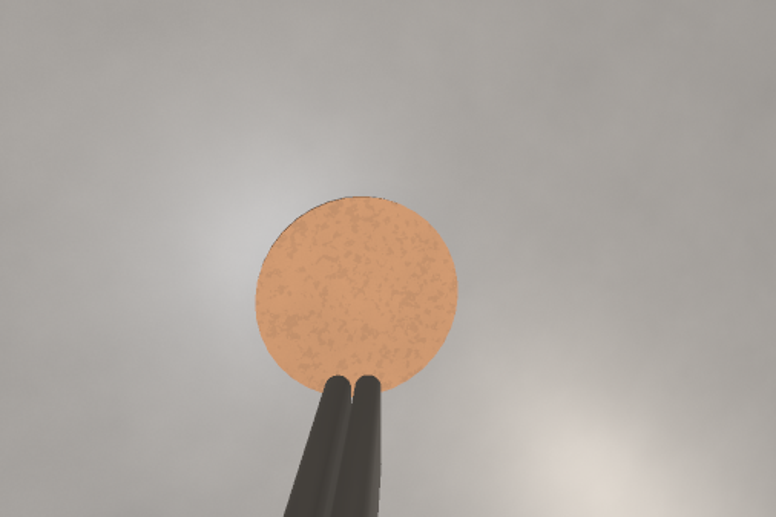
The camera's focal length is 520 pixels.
[request] Distance between end-effector fingertips and the coaster near column 356, row 293? Measure in m. Digits only.
[reply] 0.118
[request] By how much, and which way, is the point at column 715, row 207 off to the side of the gripper? Measure in m.
[reply] right by 0.177
[request] How close are the fingertips to the point at column 532, row 353, distance-wise? Measure in m. Digits only.
[reply] 0.164
[request] Is the point at column 233, row 224 to the gripper's left or to its right?
[reply] left
[request] Tell me the along-axis distance from the gripper's tips to the point at column 715, row 207. Measure in m. Digits only.
[reply] 0.163
[request] Using the camera on the wrist, should the hand be nudged up or down to point right at the point at column 715, row 207?
[reply] up
[request] Along the tool's pointing axis, how far past the tip is the point at column 233, row 224? Measure in m. Digits only.
[reply] 0.112
